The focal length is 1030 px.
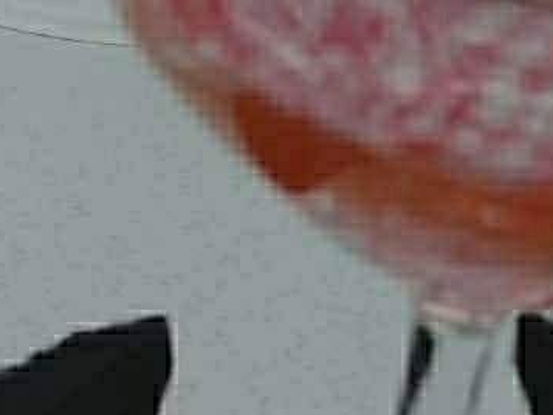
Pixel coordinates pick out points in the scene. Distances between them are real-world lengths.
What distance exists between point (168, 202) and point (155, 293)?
0.267ft

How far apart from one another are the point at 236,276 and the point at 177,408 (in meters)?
0.085

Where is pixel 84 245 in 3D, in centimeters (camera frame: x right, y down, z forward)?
(-6.4, 1.3, 35.1)

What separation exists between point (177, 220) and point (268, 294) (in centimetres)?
6.6

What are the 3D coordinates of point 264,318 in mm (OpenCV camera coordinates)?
(-4, 34, 314)

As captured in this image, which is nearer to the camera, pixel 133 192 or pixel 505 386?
pixel 505 386

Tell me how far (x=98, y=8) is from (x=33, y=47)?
0.423 feet

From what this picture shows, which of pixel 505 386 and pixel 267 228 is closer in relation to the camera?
pixel 505 386

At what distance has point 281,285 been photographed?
0.338 meters

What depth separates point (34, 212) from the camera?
1.229 feet

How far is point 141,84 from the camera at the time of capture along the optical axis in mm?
555

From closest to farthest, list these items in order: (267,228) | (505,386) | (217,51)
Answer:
(217,51)
(505,386)
(267,228)

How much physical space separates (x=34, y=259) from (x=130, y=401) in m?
0.225

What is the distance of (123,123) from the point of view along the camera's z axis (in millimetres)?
487

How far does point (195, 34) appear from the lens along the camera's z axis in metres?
0.116

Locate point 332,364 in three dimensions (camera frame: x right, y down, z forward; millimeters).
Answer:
(16, 45, 290)

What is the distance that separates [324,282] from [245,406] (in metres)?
0.085

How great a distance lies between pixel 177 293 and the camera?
0.324 meters

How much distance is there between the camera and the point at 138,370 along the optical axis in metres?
0.123

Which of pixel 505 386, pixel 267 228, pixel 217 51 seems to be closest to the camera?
pixel 217 51

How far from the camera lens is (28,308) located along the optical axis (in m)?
0.305

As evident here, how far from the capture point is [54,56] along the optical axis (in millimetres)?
590
